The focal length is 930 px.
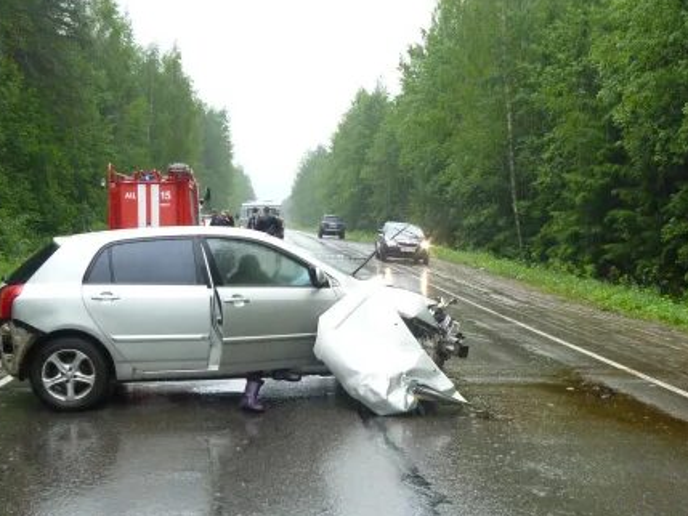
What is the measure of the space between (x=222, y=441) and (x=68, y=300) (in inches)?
88.7

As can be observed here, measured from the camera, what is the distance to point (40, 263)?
8.94m

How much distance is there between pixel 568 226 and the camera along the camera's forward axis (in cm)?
3546

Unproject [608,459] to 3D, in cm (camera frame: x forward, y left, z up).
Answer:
(688, -201, -153)

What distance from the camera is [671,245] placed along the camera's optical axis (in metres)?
28.1

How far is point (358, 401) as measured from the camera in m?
8.59

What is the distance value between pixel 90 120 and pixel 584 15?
2790cm

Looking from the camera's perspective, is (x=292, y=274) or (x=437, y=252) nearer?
(x=292, y=274)

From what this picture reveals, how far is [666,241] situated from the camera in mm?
28275

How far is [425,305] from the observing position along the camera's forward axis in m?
9.40

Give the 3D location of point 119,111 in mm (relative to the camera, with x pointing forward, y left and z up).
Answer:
(69395, 16356, 10654)

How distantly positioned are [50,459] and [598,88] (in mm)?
29764

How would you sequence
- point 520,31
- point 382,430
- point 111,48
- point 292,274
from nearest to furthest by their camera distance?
point 382,430
point 292,274
point 520,31
point 111,48

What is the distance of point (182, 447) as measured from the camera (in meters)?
7.22

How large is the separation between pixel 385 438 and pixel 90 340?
302 centimetres

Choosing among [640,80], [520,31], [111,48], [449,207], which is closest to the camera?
[640,80]

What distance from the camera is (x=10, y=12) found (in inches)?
1586

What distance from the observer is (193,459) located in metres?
6.87

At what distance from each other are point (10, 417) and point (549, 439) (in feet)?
15.7

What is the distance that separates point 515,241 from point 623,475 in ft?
128

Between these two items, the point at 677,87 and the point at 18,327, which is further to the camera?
the point at 677,87

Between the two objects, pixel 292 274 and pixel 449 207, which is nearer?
pixel 292 274

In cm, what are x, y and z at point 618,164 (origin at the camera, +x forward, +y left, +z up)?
(3278, -975, 332)
